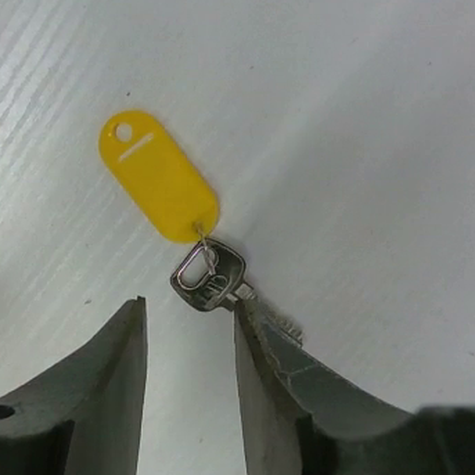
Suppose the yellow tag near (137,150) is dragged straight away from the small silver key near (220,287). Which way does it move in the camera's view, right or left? left
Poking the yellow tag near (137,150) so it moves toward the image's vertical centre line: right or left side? left
